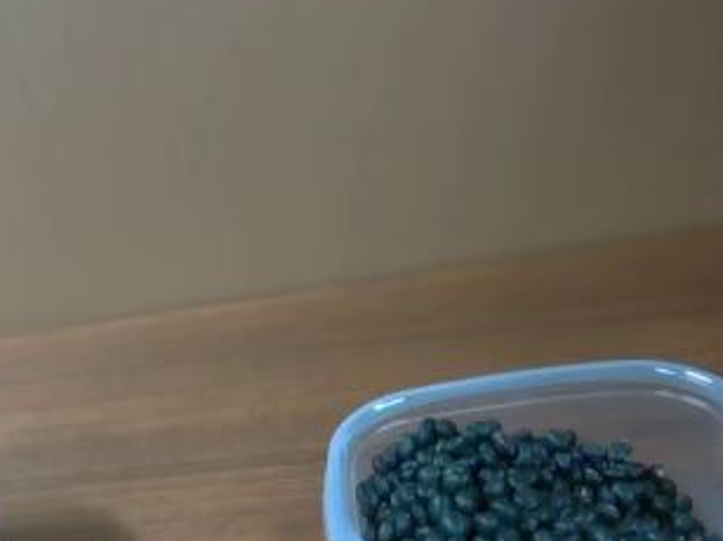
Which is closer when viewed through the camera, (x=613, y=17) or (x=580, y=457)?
(x=580, y=457)

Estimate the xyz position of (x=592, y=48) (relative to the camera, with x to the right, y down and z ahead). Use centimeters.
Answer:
(15.8, -15.5, 58.0)

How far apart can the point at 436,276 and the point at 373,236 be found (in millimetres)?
59

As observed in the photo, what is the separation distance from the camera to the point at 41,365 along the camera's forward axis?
0.568 metres

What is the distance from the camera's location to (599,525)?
28.3 centimetres

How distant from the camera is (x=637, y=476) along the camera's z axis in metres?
0.310

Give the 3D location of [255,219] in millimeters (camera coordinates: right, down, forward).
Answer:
(-87, -40, 613)

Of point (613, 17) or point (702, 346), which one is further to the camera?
point (613, 17)

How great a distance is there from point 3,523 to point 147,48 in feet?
1.142

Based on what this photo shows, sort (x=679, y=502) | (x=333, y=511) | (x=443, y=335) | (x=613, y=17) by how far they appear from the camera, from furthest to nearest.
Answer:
1. (x=613, y=17)
2. (x=443, y=335)
3. (x=679, y=502)
4. (x=333, y=511)

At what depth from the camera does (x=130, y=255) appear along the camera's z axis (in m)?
0.617

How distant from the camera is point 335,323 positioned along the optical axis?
570 millimetres

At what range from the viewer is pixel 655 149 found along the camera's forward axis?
2.009 feet

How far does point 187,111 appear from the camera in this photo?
57.5 cm

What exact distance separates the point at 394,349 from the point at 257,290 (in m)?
0.162

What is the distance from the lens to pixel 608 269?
0.587 metres

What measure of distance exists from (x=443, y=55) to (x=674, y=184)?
0.203m

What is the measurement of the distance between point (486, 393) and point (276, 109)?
0.326m

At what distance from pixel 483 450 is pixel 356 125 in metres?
0.341

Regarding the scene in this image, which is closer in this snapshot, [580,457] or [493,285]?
[580,457]

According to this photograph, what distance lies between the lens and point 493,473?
0.292m

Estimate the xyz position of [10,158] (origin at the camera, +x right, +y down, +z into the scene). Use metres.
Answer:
(-0.279, -0.090, 0.578)

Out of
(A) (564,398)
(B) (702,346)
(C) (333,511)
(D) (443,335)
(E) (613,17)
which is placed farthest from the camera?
(E) (613,17)
